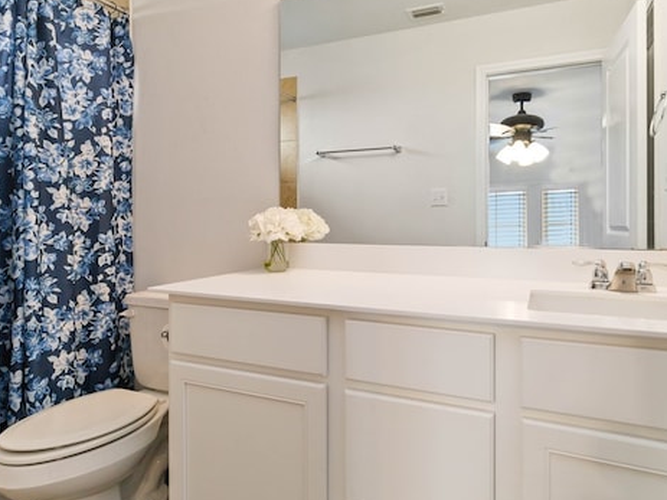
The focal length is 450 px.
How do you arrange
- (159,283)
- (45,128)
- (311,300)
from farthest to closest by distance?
(159,283) → (45,128) → (311,300)

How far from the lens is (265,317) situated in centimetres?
116

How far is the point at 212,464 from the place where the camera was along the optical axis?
49.5 inches

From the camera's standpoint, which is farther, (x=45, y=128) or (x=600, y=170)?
(x=45, y=128)

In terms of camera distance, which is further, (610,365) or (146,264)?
(146,264)

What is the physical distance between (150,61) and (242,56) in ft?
1.68

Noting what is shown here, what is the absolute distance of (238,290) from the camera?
1246 millimetres

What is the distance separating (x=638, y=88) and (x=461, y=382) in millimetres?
985

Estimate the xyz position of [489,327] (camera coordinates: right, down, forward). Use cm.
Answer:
(32, 16, 92)

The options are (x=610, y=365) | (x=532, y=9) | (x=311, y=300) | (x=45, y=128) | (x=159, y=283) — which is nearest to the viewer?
(x=610, y=365)

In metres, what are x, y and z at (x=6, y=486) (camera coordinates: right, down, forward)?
(-0.90, 0.65, 1.30)

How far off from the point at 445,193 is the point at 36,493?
149 cm

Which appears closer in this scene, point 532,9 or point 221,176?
point 532,9

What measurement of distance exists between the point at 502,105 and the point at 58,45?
1702mm

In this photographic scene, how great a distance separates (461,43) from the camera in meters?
1.45

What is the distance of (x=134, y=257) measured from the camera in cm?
212

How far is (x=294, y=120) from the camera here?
1721 millimetres

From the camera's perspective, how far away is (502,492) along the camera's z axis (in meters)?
0.92

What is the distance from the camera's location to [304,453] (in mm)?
1126

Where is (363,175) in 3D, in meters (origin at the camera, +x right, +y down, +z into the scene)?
(0.11, -0.27, 1.63)

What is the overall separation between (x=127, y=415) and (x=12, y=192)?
91cm

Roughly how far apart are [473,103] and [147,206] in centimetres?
148

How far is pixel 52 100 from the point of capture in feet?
5.79
